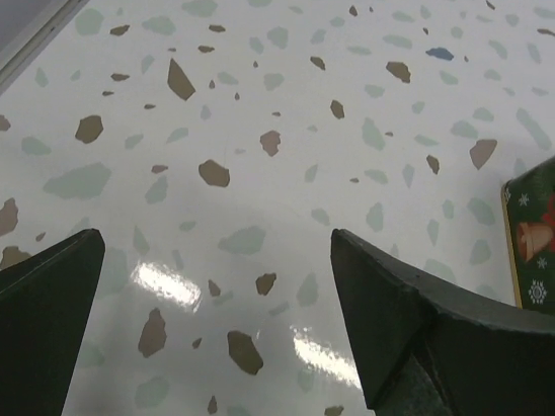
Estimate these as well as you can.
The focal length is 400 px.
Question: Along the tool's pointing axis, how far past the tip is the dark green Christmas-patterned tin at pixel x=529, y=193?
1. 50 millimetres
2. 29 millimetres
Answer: 1.

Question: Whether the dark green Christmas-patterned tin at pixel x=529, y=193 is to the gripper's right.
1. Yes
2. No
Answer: 1.

